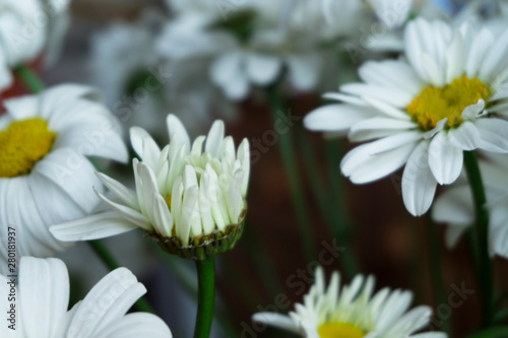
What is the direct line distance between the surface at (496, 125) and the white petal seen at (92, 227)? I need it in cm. Just about 11.0cm.
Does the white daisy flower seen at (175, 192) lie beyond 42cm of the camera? Nope.
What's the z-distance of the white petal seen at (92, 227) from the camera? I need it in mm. The white petal seen at (92, 227) sits about 259mm away.
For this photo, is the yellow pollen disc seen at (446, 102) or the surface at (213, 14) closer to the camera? Closer: the yellow pollen disc seen at (446, 102)
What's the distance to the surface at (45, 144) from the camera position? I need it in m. That's 0.296m.
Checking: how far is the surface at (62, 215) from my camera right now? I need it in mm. I'd estimate 277mm.
